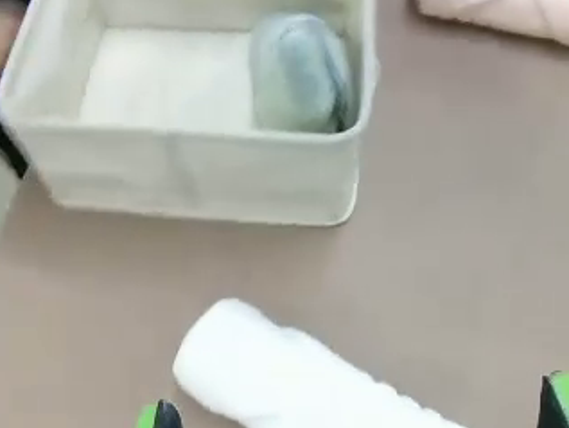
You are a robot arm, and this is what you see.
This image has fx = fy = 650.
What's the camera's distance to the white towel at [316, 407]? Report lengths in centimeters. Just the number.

43.3

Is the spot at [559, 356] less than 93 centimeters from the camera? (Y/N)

Y

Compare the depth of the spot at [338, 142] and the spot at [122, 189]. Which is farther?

spot at [122, 189]

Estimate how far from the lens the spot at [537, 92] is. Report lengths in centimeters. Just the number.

63.3

